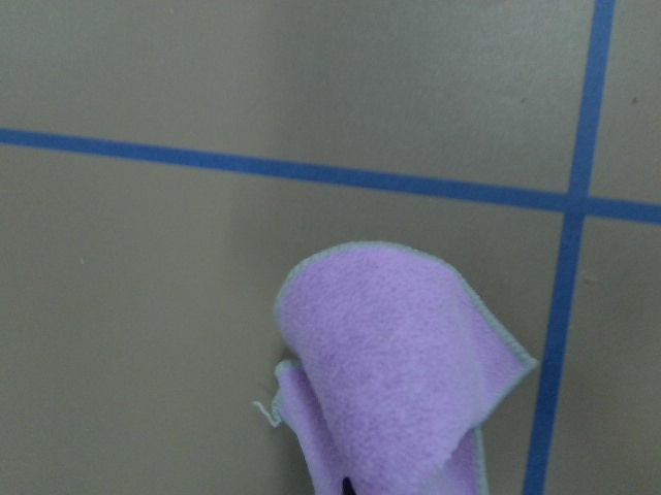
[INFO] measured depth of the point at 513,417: 9.6 in
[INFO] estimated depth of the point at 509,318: 9.7 in
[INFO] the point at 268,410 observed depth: 10.4 in
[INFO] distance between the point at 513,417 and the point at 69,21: 13.9 in
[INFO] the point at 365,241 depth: 10.4 in
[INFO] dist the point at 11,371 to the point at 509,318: 11.7 in
